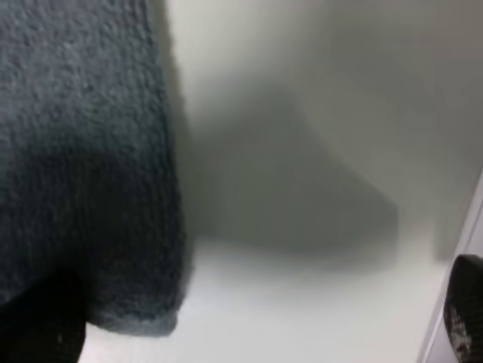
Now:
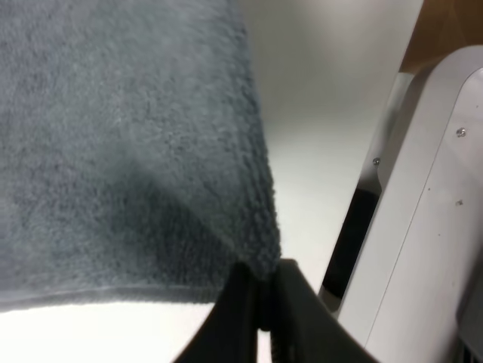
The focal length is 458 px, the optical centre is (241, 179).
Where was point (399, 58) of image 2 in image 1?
out of view
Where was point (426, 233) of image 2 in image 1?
out of view
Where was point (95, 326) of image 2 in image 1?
out of view
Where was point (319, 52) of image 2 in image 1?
out of view
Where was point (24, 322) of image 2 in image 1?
out of view
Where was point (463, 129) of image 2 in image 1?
out of view
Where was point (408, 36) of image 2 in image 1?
out of view
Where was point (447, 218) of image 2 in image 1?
out of view
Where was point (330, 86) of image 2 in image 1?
out of view
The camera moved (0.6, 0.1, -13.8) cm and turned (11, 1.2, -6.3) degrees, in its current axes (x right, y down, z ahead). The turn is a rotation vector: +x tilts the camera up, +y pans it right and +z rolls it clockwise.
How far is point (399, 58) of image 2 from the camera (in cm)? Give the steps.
Same point in image 1: out of view, so can't triangulate
Estimated depth ≈ 26.3 cm
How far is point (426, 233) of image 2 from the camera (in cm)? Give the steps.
Same point in image 1: out of view, so can't triangulate
Estimated depth ≈ 45.2 cm
